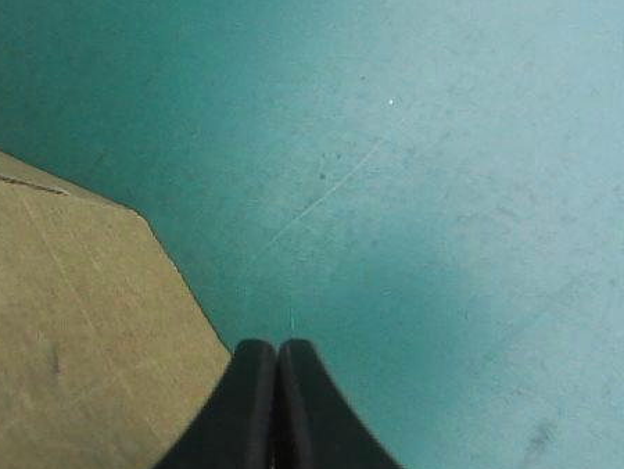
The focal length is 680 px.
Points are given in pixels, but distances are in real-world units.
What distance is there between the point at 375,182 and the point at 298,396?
16.2cm

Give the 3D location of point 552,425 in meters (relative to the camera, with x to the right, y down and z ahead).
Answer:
(0.082, 0.065, 0.246)

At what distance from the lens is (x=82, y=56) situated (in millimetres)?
267

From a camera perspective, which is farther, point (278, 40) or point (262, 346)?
point (278, 40)

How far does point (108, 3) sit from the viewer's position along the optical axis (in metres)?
0.27

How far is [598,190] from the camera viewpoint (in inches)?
9.61

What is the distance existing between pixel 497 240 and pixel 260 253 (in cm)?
8.6

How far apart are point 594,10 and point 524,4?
2.3cm

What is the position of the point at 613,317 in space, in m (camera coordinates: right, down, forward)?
(0.102, 0.028, 0.244)

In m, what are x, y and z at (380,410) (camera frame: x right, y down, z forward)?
(0.025, 0.063, 0.253)

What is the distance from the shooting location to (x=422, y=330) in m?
0.25

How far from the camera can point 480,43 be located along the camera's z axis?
0.25 m

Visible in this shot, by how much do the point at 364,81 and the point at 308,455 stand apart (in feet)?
0.62

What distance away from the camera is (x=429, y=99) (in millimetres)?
251

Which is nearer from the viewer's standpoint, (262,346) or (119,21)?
(262,346)

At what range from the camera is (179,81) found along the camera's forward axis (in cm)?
26.2

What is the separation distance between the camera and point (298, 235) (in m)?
0.26

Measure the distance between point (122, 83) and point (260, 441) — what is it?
8.19 inches

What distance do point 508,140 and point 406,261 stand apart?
0.182 feet

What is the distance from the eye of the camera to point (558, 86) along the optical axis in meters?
0.24

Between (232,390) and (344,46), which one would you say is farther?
(344,46)
